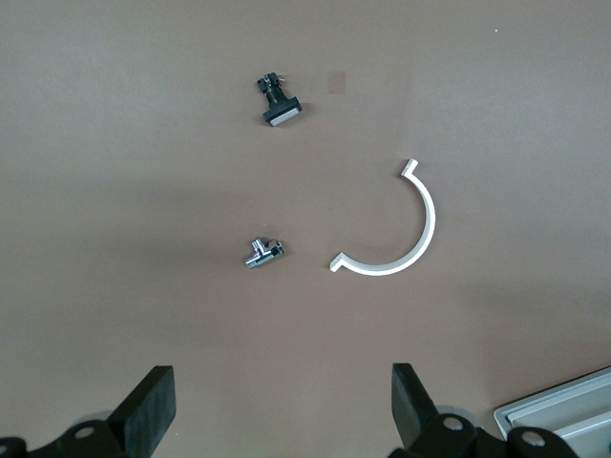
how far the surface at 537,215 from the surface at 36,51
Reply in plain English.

Straight line: 74.2 cm.

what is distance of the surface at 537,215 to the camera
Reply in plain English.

Maybe 52.4 cm.

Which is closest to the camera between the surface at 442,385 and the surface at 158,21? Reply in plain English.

The surface at 158,21 is in front.

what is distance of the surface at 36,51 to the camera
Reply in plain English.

Somewhere near 51.1 cm.

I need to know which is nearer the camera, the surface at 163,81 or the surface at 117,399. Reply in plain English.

The surface at 163,81.

